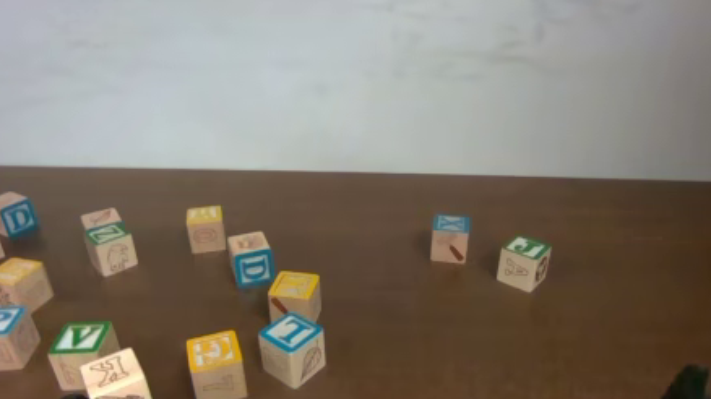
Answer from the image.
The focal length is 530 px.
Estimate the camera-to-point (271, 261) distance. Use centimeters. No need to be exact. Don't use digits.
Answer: Forty-three centimetres
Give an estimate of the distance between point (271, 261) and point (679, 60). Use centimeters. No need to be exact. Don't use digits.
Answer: Forty-eight centimetres
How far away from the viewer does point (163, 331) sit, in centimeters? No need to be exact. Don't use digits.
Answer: Thirty-seven centimetres
